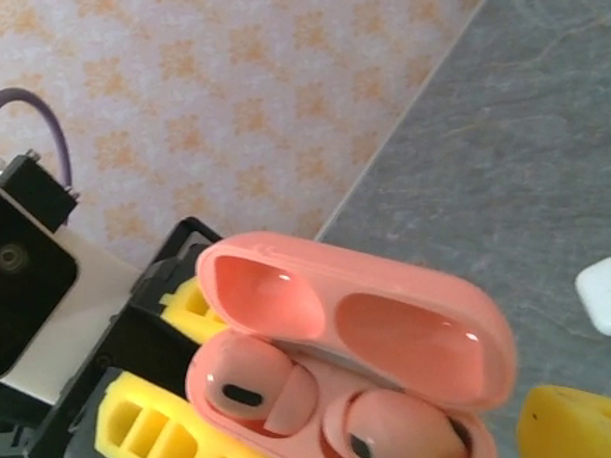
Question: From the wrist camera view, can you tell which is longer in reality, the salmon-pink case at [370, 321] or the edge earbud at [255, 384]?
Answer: the salmon-pink case

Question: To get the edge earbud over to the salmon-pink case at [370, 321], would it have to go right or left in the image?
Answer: right

